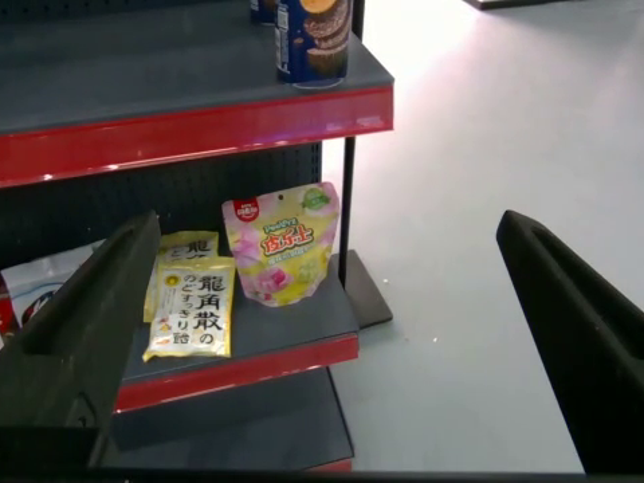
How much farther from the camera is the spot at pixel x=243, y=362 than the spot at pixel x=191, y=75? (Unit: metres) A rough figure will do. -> 0.26
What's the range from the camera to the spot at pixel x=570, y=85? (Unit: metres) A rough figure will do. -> 2.45
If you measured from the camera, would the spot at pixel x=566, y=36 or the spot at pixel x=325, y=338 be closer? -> spot at pixel x=325, y=338
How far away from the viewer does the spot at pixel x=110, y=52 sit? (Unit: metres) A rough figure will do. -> 0.46
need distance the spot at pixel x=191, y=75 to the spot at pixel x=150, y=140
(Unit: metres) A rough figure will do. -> 0.09
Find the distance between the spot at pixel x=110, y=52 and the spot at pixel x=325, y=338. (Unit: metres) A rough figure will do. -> 0.50
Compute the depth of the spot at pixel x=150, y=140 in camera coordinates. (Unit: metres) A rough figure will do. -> 0.37
